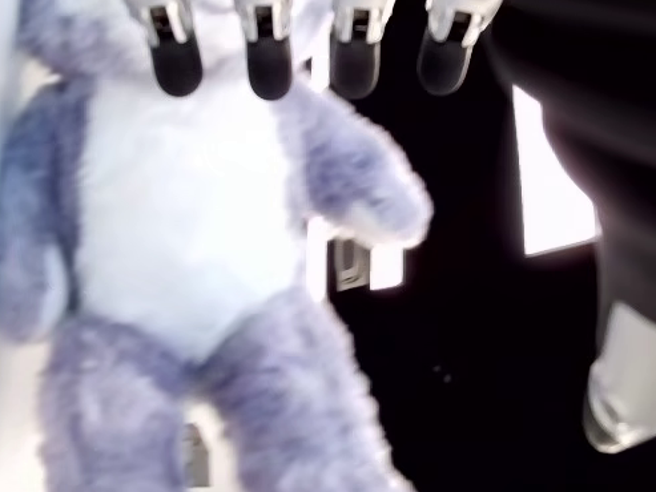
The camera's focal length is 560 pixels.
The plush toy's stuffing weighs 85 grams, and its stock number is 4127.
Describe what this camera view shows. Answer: A plush toy with greyish-purple fur and a white belly fills the left side of the view. Four dark-tipped gripper fingers reach in from the top edge. The right side is mostly black, with a few bright white patches and a pale, shiny-ended object near the lower right edge.
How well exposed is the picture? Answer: It has harsh contrast, with the bright areas washed out and the dark areas nearly solid black.
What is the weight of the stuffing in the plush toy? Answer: The stuffing weighs 85 grams.
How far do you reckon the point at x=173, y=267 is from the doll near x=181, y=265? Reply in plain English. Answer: It's about 0.2 cm.
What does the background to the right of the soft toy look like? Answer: It is mostly black, broken up by a few bright white patches.
